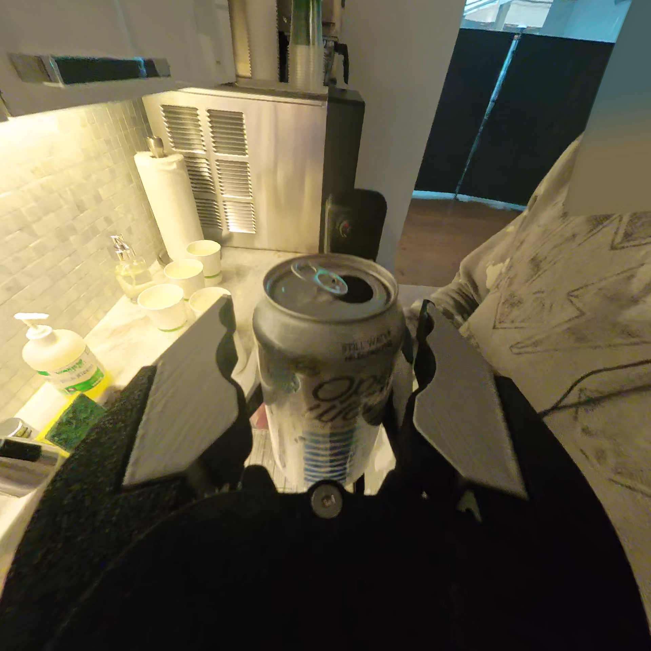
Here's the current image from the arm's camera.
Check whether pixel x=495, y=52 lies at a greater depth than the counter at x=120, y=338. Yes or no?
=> Yes
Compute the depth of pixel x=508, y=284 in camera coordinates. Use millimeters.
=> Depth: 275 mm.
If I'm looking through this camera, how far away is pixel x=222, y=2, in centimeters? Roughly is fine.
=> The depth is 48 cm.
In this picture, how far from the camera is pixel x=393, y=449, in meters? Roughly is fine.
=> Roughly 0.13 m from the viewpoint.
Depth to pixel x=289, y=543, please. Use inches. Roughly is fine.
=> Maybe 2 in.
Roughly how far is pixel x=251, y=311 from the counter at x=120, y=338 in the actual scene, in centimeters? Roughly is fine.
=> ~31 cm
